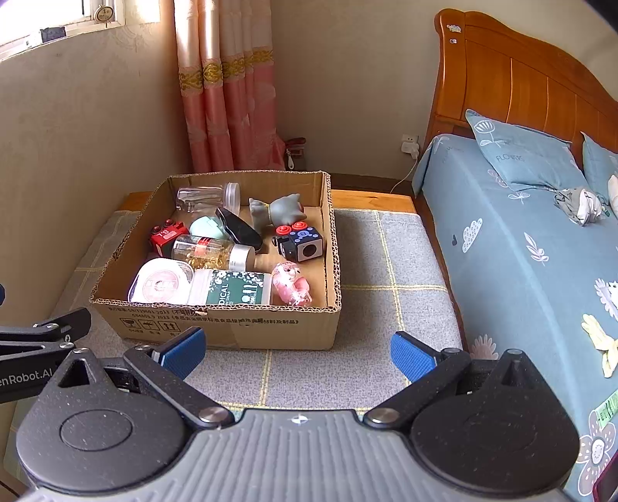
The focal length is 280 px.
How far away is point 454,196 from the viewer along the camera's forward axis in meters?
0.91

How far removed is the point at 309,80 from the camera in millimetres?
1133

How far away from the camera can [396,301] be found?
0.34m

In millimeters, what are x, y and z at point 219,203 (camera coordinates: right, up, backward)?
(-117, 90, -408)

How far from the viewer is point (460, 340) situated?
301 mm

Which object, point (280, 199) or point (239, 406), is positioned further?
point (280, 199)

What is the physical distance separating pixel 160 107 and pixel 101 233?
0.37 m

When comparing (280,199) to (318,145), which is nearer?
(280,199)

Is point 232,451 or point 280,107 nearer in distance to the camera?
point 232,451

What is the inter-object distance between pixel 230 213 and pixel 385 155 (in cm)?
124.8

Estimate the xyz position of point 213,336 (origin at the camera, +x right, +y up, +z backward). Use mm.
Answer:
(-85, -71, -272)

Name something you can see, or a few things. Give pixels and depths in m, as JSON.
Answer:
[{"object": "pink figurine", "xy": [291, 284], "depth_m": 0.304}]

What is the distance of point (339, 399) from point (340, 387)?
1.3 cm

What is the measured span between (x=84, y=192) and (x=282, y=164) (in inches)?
34.42

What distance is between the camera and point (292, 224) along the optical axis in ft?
1.23

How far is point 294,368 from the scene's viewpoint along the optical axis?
0.931ft

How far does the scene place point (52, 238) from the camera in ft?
1.05

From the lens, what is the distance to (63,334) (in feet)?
0.38
